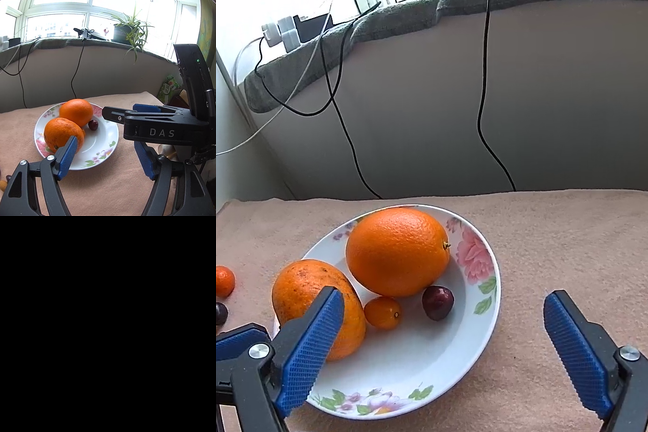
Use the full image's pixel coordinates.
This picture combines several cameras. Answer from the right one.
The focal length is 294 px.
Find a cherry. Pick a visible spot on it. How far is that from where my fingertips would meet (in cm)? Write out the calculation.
Where the fingertips would meet: at (444, 294), depth: about 12.9 cm
Cherry: at (438, 302), depth: about 18.9 cm
Forward = object depth - fingertip depth = 18.9 - 12.9 = 6.0 cm
Right of the fingertips: about -0.3 cm
Down from the fingertips: about 2.3 cm
Straight-line distance = sqrt(forward^2 + right^2 + down^2) = sqrt(6.0^2 + (-0.3)^2 + 2.3^2) = 6.4 cm
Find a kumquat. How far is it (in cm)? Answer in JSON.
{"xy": [383, 313], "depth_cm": 19.2}
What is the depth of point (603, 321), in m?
0.16
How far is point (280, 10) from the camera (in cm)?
51.7
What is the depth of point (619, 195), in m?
0.23
